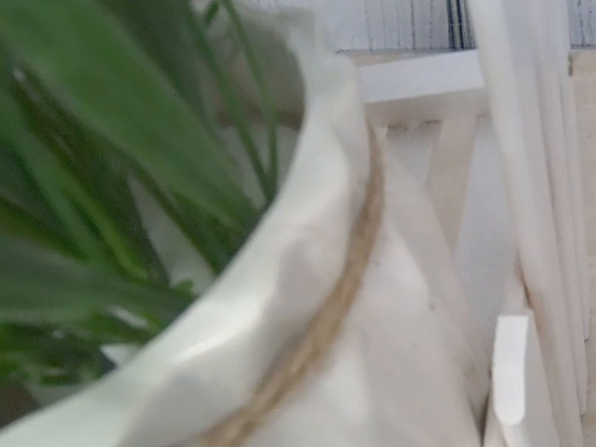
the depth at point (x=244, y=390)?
3.1 inches
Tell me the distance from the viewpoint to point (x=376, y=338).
3.4 inches
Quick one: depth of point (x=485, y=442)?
3.9 inches
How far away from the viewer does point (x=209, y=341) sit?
2.9 inches
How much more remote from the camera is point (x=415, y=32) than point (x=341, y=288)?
15.2 inches
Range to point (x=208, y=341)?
2.9 inches
